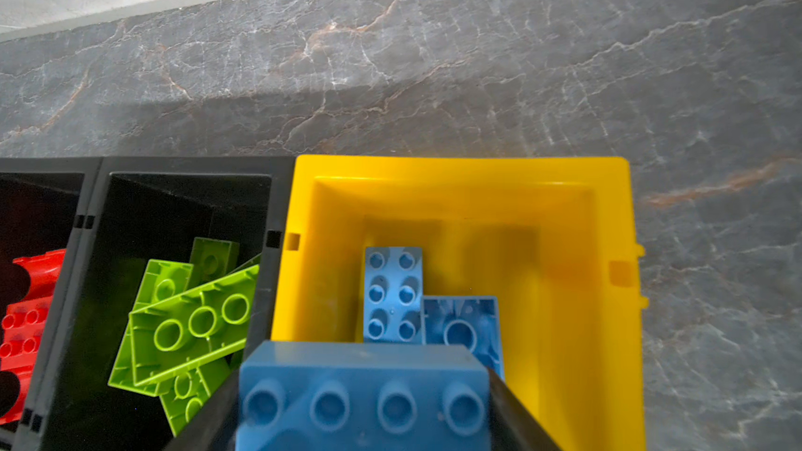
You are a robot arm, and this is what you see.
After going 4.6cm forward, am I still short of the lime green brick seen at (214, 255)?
Yes
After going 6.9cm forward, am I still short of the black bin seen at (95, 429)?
No
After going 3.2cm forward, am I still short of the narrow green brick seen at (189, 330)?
Yes
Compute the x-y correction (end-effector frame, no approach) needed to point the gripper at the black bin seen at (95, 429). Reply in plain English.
Aligning the claw with the black bin seen at (95, 429) in the gripper frame takes 13.6cm to the left and 8.4cm down.
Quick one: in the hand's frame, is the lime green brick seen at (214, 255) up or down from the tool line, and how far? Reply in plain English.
The up/down offset of the lime green brick seen at (214, 255) from the tool axis, in the tool frame, is 3.7cm down.
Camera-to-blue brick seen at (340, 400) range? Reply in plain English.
The z-distance from the camera to the blue brick seen at (340, 400) is 6.9cm.
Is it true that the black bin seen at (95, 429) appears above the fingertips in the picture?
No.
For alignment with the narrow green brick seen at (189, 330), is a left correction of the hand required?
Yes
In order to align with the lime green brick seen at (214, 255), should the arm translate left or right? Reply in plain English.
In this image, the lime green brick seen at (214, 255) sits on the gripper's left.
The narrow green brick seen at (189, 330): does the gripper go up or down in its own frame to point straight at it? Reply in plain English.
In the gripper's own frame, the vertical direction toward the narrow green brick seen at (189, 330) is down.
